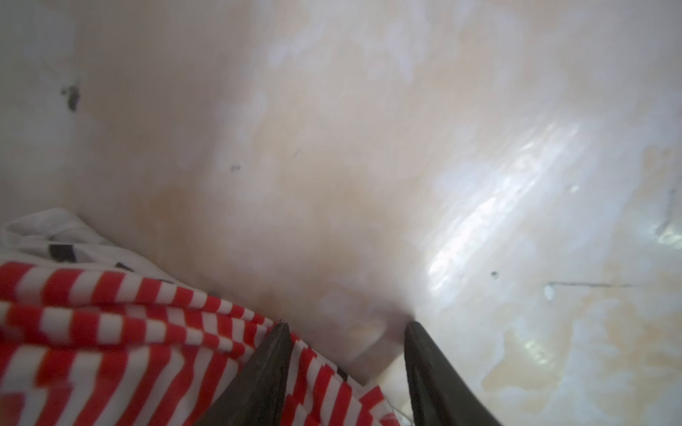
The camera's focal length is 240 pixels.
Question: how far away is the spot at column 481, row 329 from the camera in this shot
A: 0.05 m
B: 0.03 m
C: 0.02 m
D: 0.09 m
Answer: D

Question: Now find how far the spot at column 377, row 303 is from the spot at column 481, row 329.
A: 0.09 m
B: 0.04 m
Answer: B

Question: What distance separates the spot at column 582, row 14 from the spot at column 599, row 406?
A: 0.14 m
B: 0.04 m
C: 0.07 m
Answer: A

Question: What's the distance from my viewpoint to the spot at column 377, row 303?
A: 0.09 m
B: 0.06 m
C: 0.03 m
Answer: A

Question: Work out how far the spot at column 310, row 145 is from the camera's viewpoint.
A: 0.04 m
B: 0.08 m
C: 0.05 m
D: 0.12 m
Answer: B

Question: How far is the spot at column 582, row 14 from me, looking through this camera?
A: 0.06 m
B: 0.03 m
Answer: A

